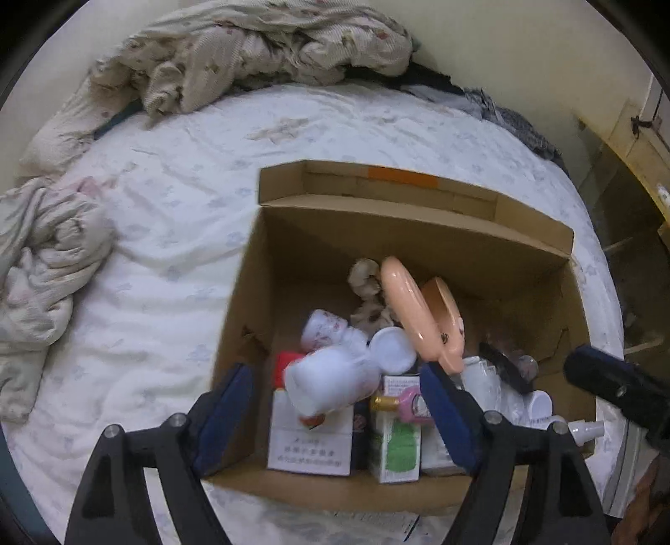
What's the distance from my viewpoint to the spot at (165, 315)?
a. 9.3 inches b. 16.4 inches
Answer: a. 9.3 inches
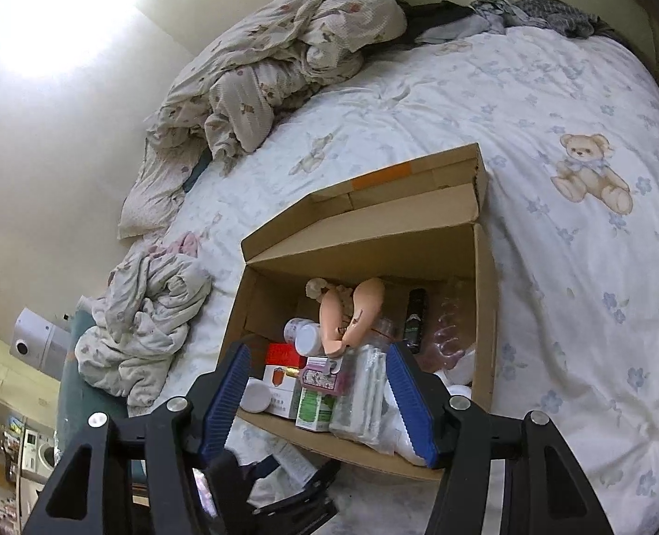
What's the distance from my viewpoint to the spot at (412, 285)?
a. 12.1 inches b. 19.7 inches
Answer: a. 12.1 inches
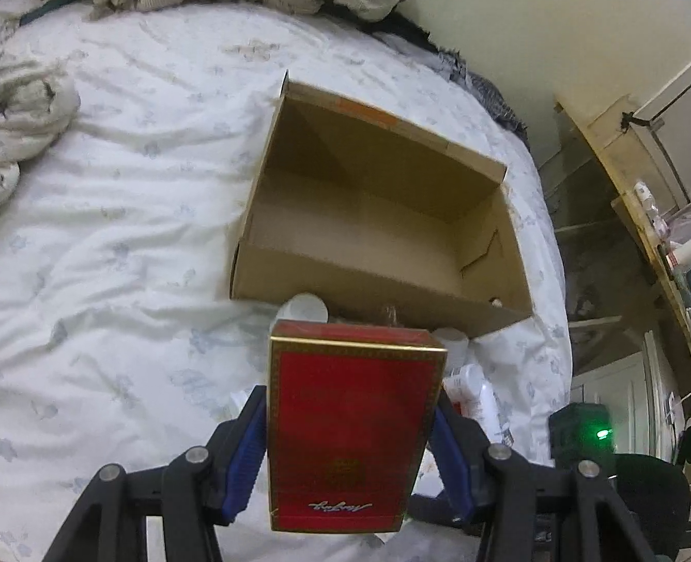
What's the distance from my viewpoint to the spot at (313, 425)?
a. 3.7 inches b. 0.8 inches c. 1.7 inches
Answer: a. 3.7 inches
